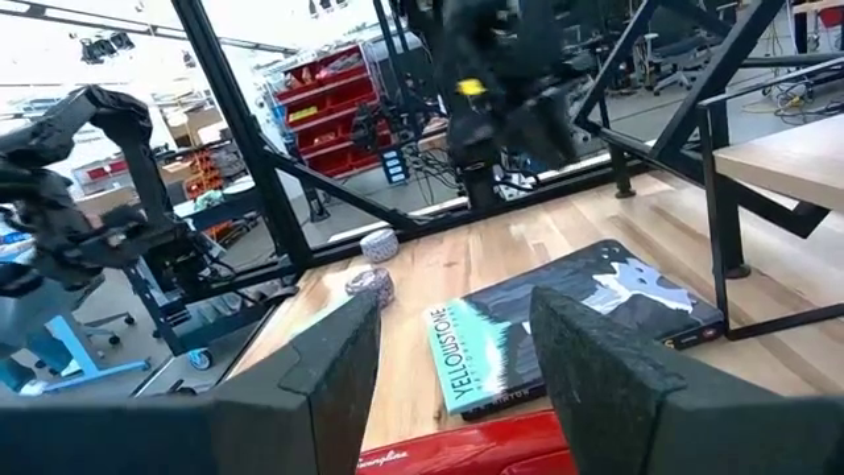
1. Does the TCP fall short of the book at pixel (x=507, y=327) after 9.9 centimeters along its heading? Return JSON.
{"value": true}
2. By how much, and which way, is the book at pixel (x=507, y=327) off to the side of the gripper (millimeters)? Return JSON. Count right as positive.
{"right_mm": 66}
